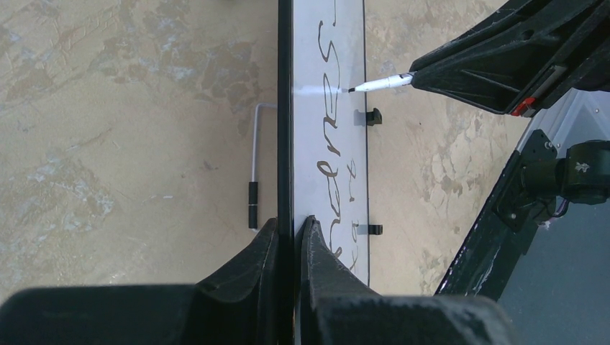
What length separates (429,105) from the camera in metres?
0.48

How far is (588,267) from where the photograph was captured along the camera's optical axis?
611mm

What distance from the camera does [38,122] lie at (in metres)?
0.29

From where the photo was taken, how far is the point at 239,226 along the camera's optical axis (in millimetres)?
357

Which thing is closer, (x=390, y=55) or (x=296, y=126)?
(x=296, y=126)

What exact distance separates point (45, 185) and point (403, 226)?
42.4 centimetres

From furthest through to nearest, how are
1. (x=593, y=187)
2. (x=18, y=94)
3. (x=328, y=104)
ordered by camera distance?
(x=593, y=187)
(x=18, y=94)
(x=328, y=104)

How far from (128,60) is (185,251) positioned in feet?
0.70

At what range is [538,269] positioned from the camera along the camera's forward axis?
21.71 inches

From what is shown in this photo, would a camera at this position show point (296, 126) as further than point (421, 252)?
No

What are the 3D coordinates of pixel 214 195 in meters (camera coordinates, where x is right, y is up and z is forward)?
(-0.107, -0.022, 0.348)

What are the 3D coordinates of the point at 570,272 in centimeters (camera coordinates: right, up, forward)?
(49.9, -18.6, 58.6)

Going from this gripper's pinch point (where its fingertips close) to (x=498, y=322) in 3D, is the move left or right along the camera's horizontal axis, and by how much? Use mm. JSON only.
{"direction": "right", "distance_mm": 28}

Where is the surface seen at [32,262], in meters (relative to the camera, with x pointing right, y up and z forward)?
(-0.255, -0.081, 0.282)

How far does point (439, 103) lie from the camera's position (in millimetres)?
494

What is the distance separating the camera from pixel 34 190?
286 mm

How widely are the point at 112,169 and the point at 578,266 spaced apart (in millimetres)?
803

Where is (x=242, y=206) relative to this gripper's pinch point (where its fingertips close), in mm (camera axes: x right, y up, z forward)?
(-70, -12, 211)

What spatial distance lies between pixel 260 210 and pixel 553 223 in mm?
562

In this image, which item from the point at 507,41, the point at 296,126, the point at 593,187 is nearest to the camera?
the point at 296,126

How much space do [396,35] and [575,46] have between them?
0.30 meters

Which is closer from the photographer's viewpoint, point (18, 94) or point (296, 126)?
point (296, 126)

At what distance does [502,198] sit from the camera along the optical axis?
0.53 m

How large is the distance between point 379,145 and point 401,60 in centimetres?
14.1

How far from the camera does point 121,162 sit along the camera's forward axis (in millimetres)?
314

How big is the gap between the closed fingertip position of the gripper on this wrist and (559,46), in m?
0.21

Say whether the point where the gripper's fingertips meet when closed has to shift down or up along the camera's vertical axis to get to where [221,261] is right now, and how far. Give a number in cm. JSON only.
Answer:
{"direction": "down", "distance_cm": 7.3}
